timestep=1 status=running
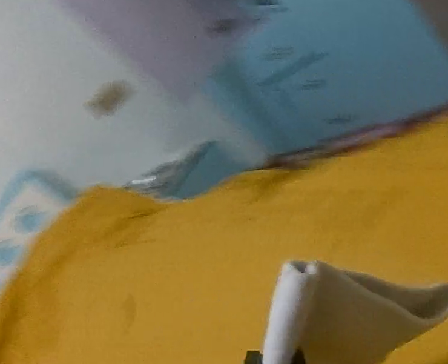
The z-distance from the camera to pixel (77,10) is one thousand five hundred thirty-one millimetres.
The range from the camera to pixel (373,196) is four hundred seven millimetres.
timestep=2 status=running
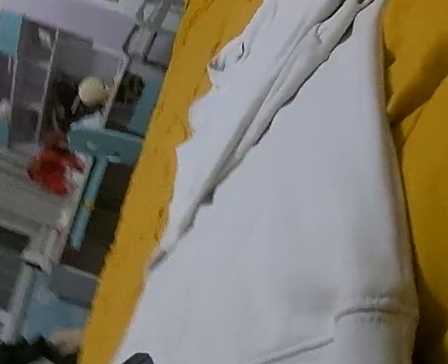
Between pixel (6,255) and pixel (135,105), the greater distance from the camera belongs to pixel (6,255).
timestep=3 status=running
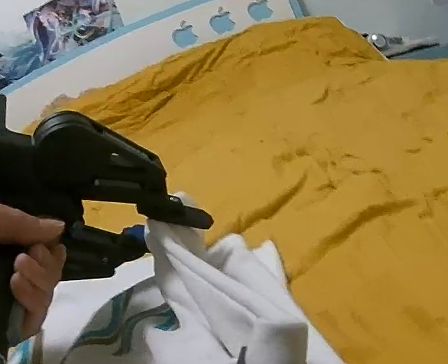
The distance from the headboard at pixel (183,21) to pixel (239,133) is one thousand two hundred fifty-four millimetres.
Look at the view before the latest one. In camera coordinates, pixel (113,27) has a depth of two thousand four hundred fifty-two millimetres.
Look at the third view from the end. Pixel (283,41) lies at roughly one thousand five hundred fifty-one millimetres from the camera.
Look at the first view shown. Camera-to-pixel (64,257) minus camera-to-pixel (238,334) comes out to one thousand ten millimetres.
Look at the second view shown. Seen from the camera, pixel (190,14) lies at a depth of one thousand six hundred ninety-one millimetres.
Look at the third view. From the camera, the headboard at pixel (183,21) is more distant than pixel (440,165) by one thousand five hundred fifty-five millimetres.
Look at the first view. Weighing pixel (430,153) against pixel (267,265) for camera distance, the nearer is pixel (430,153).
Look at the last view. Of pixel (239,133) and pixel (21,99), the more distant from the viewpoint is pixel (21,99).
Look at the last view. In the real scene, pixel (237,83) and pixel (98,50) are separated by seven hundred eighty-eight millimetres, point to point.
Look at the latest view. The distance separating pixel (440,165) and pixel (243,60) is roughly one thousand three hundred forty-one millimetres.
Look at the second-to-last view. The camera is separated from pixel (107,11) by two thousand four hundred seventy-nine millimetres.
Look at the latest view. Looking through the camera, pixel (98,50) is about one thousand nine hundred fifty-seven millimetres away.
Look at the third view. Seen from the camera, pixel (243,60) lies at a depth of one thousand six hundred forty millimetres.
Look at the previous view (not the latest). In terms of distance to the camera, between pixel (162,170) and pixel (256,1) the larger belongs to pixel (162,170).
